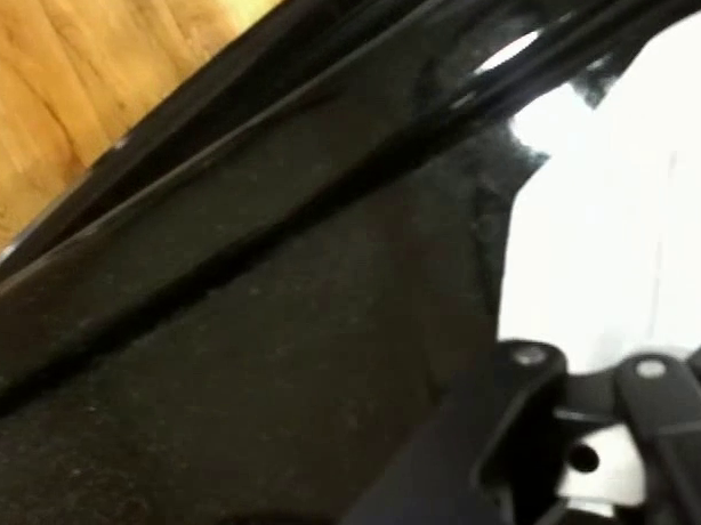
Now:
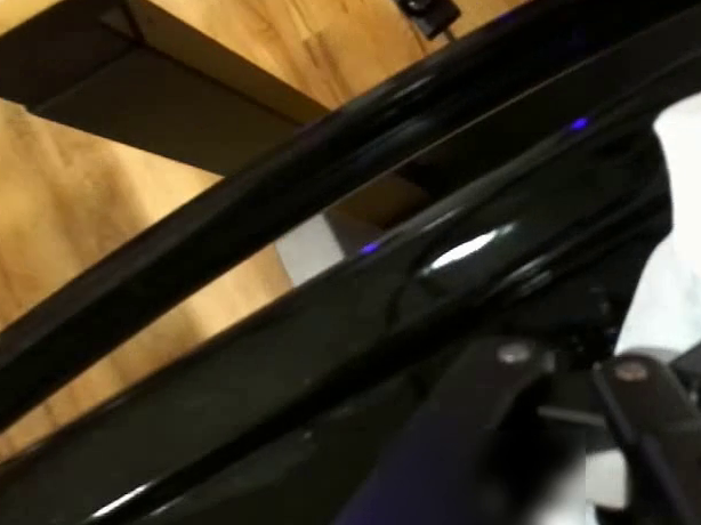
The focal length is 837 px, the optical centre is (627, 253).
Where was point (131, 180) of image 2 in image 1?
hidden
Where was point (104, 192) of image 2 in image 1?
hidden
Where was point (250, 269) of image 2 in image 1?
hidden
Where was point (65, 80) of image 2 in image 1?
out of view
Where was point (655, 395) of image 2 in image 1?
on the gripper
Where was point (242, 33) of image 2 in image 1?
out of view
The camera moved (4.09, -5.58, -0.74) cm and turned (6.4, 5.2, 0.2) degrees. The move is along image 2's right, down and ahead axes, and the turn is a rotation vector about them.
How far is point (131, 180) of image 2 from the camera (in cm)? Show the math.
Match in image 1: hidden, so can't triangulate
Estimated depth ≈ 116.6 cm
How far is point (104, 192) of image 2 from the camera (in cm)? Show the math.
Match in image 1: hidden, so can't triangulate
Estimated depth ≈ 116.8 cm
